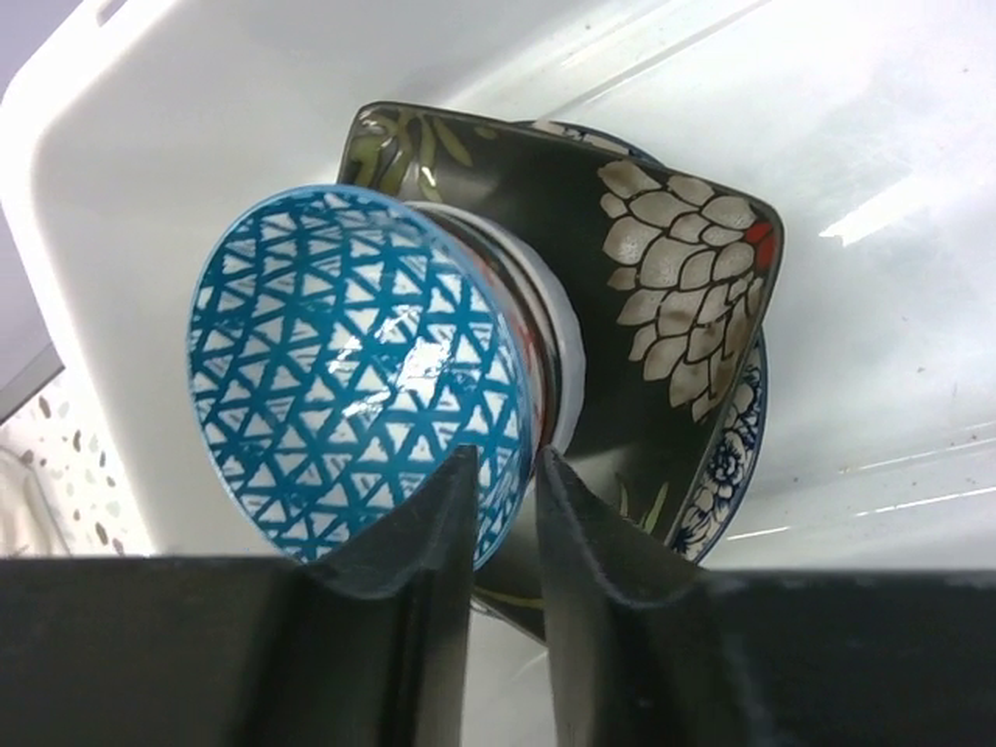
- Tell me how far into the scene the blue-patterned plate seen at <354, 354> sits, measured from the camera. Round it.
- 21 cm
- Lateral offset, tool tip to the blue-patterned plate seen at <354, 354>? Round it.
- left: 5 cm
